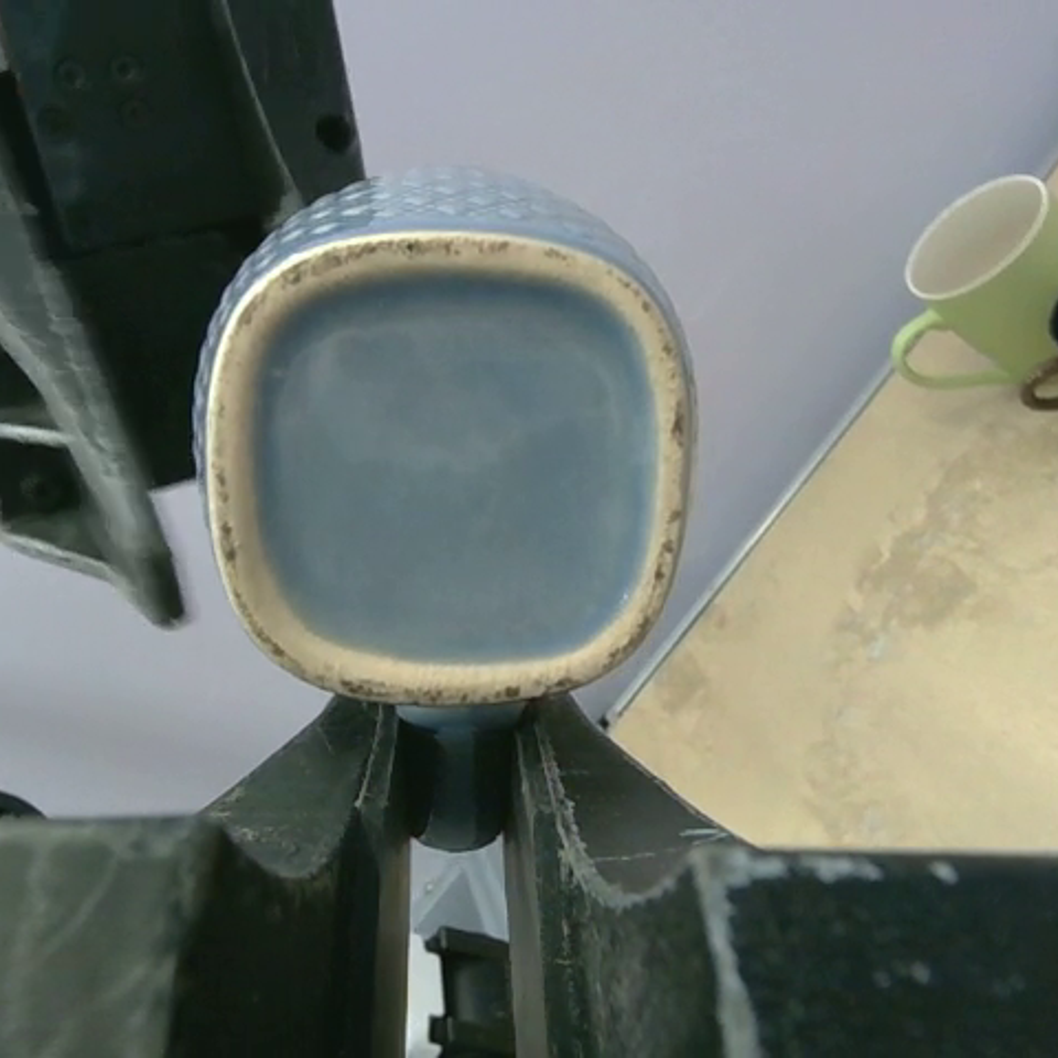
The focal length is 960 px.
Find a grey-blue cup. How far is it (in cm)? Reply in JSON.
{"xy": [441, 408], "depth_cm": 8.2}
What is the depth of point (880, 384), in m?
0.71
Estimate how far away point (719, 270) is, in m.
0.69
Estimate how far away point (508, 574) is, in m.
0.09
